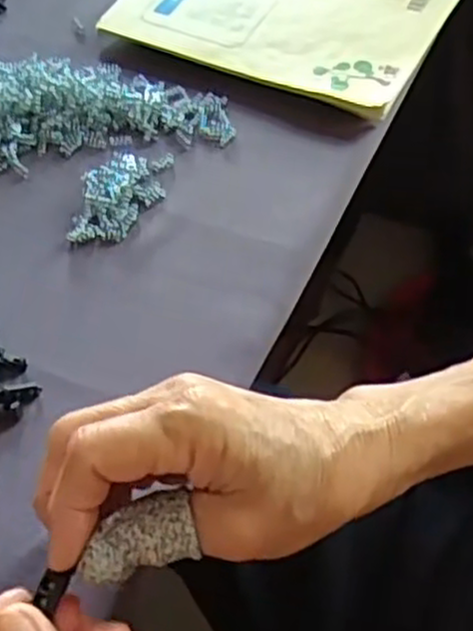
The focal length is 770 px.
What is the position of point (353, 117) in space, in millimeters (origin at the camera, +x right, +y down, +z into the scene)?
(70, -119, 454)

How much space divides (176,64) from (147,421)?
306mm

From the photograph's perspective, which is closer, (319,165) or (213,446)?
(213,446)

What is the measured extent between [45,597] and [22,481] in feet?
0.283

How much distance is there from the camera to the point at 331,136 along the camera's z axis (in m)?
0.457

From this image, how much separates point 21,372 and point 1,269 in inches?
2.60

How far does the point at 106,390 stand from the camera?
0.370 metres

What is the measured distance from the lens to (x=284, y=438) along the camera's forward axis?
26.7 cm

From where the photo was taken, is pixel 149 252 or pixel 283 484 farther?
pixel 149 252

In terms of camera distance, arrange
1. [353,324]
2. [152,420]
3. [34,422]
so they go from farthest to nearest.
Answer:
1. [353,324]
2. [34,422]
3. [152,420]

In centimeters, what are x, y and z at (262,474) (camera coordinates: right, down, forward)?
(0.9, 5.2, 26.0)

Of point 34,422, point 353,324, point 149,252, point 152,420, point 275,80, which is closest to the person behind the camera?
point 152,420

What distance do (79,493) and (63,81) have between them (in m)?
0.303

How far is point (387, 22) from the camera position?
19.33 inches

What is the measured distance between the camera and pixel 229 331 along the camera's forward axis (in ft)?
1.269

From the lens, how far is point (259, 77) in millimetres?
475

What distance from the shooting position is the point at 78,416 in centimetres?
28.5

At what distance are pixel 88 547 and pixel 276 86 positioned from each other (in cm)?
30.7

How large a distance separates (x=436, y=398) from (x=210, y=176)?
8.12 inches

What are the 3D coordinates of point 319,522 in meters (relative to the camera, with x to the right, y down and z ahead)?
(0.029, 0.071, 0.271)

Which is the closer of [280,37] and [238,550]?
[238,550]

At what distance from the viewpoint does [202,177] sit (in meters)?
0.443

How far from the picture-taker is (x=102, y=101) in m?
0.469
